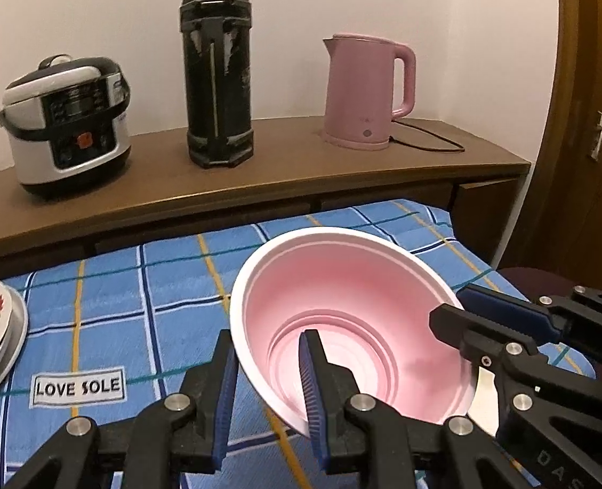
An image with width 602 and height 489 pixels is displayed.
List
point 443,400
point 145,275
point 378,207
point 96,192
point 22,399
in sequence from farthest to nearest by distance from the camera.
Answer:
1. point 378,207
2. point 96,192
3. point 145,275
4. point 22,399
5. point 443,400

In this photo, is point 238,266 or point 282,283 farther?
point 238,266

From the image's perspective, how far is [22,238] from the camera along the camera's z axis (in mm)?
326

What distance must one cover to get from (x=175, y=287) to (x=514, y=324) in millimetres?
311

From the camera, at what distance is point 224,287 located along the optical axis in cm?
34.1

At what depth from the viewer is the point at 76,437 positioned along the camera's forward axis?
5.5 centimetres

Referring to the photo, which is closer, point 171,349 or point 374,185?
point 171,349

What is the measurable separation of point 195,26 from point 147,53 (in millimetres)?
320

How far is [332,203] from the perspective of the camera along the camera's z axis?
53.2cm

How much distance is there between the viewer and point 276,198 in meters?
0.479

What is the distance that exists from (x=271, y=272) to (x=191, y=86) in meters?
0.419

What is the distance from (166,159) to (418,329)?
20.52 inches

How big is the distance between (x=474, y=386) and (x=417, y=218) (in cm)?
40.4

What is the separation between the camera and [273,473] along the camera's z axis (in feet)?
0.611

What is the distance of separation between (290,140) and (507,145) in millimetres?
677

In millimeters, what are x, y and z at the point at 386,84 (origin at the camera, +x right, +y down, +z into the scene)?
(176, -316, 583)

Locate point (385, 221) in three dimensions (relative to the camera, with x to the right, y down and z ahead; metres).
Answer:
(0.128, -0.035, 0.484)

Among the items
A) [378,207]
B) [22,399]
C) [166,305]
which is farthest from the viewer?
[378,207]

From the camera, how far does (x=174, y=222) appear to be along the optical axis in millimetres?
428

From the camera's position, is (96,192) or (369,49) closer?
(96,192)

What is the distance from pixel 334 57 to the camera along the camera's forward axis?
56.5cm

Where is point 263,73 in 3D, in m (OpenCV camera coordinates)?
(-0.084, -0.433, 0.743)

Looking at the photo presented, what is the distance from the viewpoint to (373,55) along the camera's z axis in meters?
0.540
